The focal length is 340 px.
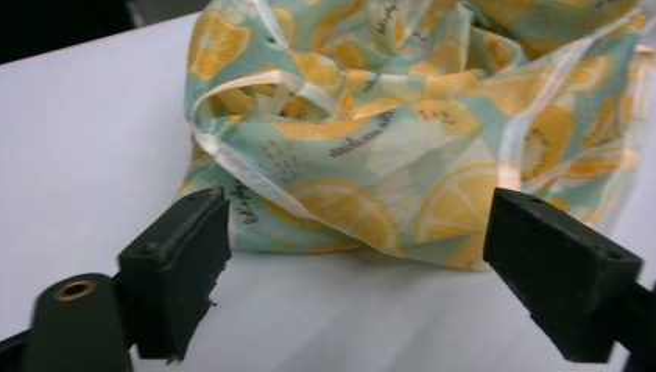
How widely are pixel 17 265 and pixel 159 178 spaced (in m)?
0.077

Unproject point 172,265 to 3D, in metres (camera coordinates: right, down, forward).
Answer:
(-0.030, 0.015, 0.066)

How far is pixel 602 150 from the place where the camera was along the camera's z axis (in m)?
0.190

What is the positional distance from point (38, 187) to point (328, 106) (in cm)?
18.1

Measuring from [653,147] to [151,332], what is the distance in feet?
0.961

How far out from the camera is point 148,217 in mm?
184

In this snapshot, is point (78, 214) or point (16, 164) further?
point (16, 164)

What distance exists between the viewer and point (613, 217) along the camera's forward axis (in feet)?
0.584

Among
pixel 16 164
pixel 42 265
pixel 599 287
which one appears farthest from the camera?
pixel 16 164

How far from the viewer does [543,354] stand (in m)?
0.134

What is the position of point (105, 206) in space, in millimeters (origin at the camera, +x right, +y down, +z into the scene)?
(-126, 11, 190)

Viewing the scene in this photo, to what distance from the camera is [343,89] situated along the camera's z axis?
0.174 metres

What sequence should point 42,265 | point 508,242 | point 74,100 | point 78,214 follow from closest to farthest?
point 508,242, point 42,265, point 78,214, point 74,100

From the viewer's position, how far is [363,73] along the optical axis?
0.782ft

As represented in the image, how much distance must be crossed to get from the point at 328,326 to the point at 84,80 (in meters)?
0.296

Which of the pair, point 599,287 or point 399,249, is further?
point 399,249

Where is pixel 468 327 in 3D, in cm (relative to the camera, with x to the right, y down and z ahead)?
(5.9, 6.0, 14.2)

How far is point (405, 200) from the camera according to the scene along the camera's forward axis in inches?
5.05

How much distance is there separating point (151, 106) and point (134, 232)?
0.125 m

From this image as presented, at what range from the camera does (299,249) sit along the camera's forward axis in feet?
0.536

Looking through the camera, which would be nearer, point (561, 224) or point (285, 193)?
point (561, 224)

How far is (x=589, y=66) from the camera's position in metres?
0.155

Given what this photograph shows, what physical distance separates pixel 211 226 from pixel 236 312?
3.22 inches
